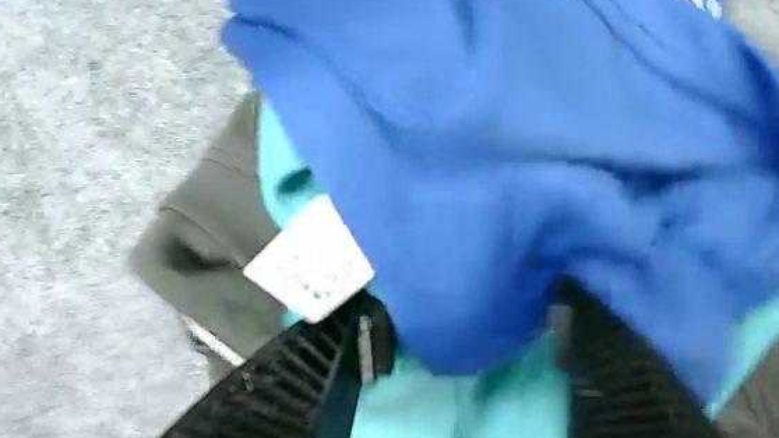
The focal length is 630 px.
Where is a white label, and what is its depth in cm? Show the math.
Pixel: (309, 261)
Opposite edges: (279, 300), (348, 232)
Apparent size = √((348 - 279)² + (300 - 232)²) = 97 px
Real size ≈ 1.8 cm
Depth = focal length · real size / apparent size = 630 · 1.8 / 97 = 11.7 cm
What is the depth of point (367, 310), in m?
0.12
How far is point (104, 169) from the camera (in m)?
0.21
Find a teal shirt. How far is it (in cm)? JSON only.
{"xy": [434, 424], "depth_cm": 15.1}
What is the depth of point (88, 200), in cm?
20.9
